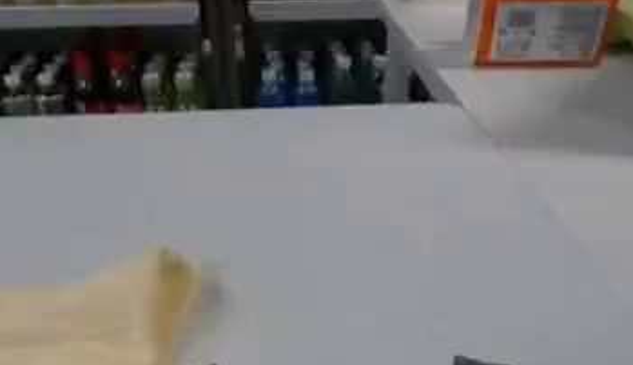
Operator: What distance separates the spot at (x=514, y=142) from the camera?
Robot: The camera is 0.529 m from the spot at (x=514, y=142).
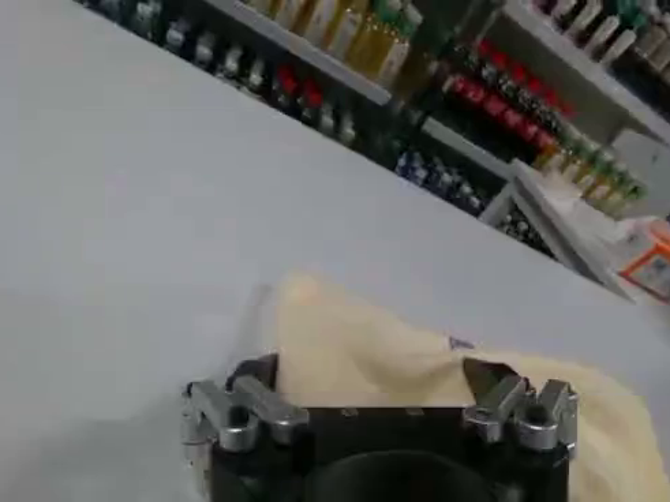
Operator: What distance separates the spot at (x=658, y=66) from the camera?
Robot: The camera is 1.292 m from the spot at (x=658, y=66).
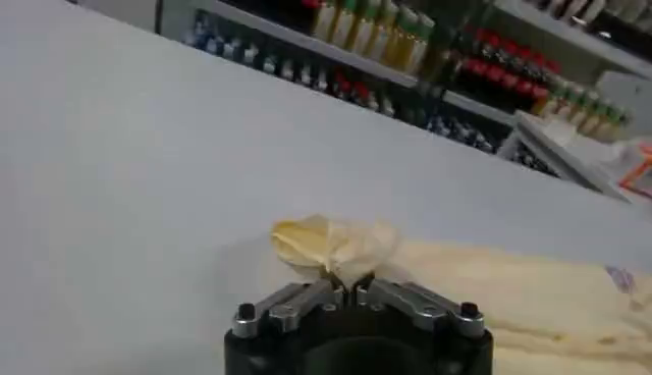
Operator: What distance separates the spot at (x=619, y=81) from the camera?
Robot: The camera is 1.600 m from the spot at (x=619, y=81).
